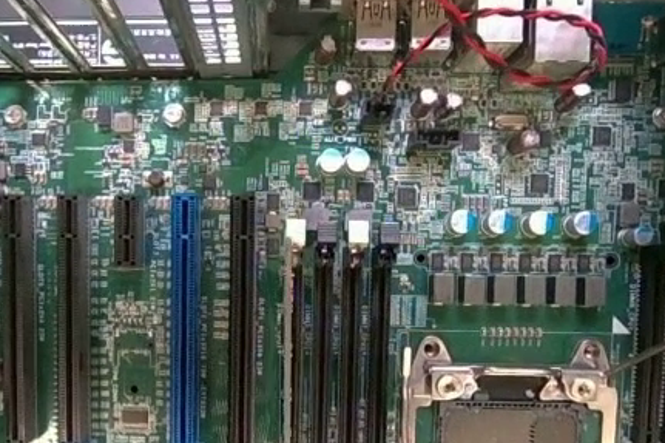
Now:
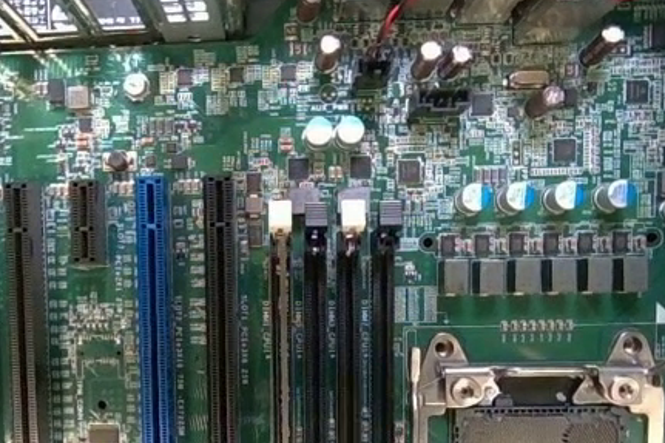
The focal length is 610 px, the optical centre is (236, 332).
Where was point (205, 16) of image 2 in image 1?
[239, 58]
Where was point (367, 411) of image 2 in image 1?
[364, 401]
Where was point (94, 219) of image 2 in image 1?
[135, 229]
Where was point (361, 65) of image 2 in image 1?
[369, 106]
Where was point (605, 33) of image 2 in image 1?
[575, 88]
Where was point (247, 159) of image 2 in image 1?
[268, 181]
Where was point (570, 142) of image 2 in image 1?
[544, 177]
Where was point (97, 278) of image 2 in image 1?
[134, 279]
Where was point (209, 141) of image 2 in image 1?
[235, 164]
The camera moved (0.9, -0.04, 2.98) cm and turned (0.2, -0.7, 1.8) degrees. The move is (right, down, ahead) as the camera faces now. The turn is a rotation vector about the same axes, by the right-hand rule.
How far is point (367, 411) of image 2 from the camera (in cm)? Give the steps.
Same point in image 1: (364, 401)
Lens distortion: small
Without the rotation = (364, 401) rotated by (-0.2, 0.7, -1.8) degrees = (374, 399)
Shift in y = 399 - 411 = -12 px
Pixels from centre = 399 - 332 = 67 px
Depth = (focal length × move down - pixels from centre × move ahead) / shift = (610 × (-0.04) - 67 × 2.98) / (-12) = (-24.4 - 199.66) / (-12) = -224.06 / (-12) = 18.7 cm
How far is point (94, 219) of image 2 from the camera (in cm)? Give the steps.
Same point in image 1: (135, 229)
Lens distortion: small
Without the rotation = (135, 229) rotated by (-0.2, 0.7, -1.8) degrees = (140, 234)
Shift in x = 140 - 94 = 46 px
Pixels from centre = 140 - 236 = -96 px
Depth = (focal length × move right - pixels from centre × move ahead) / shift = (610 × 0.9 - (-96) × 2.98) / 46 = (549 - (-286.08)) / 46 = 835.08 / 46 = 18.2 cm
